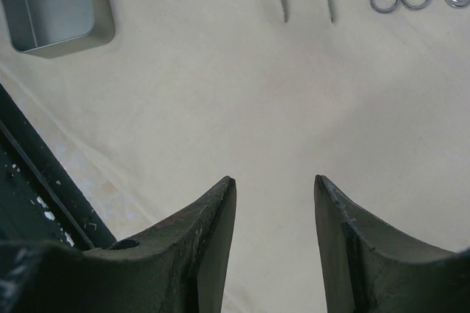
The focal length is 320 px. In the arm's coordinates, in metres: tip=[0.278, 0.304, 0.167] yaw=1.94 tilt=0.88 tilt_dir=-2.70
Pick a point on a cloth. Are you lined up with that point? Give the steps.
Cloth: pixel (427, 104)
Spot straight below the gripper: (292, 162)
Gap right in the image ≈ 0.120 m
Gap up in the image ≈ 0.052 m
Image right, in the arm's axes = (cos(yaw), sin(yaw)) = (cos(1.94), sin(1.94)) = (-0.361, 0.933)
Image up, in the arm's axes = (-sin(yaw), cos(yaw)) = (-0.933, -0.361)
Move = gap right × image right + gap up × image up = 0.120 × (-0.361, 0.933) + 0.052 × (-0.933, -0.361) = (-0.092, 0.093) m
Goal = tip + move = (0.278, 0.304) + (-0.092, 0.093) = (0.186, 0.397) m
Length of the move = √((-0.092)² + 0.093²) = 0.131 m
Lined up (within 0.02 m)? 0.131 ≥ 0.02, so no
